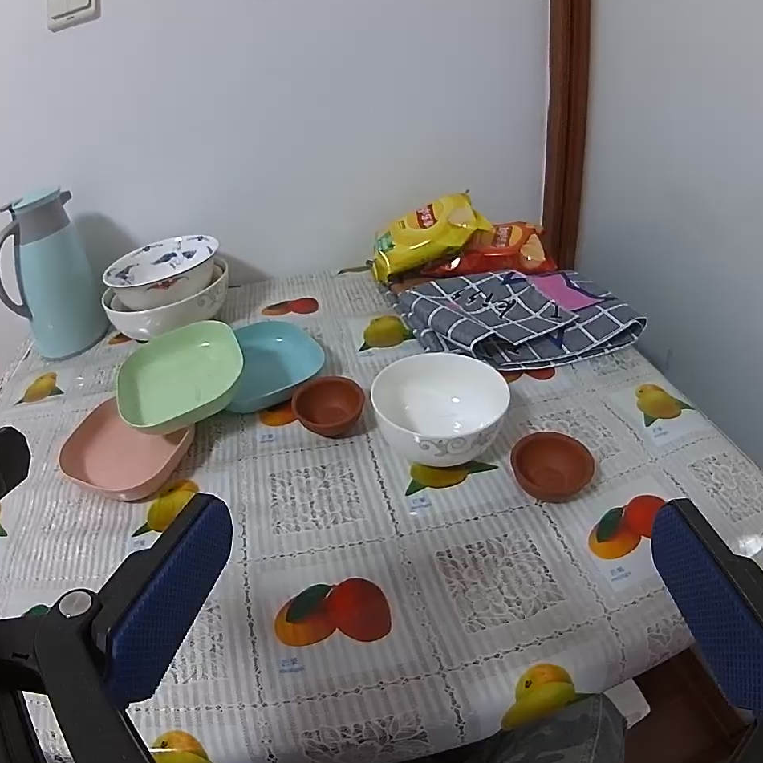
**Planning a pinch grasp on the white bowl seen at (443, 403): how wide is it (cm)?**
11.6

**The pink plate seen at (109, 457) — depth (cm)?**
41.5

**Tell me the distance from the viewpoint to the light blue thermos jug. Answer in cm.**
53.8

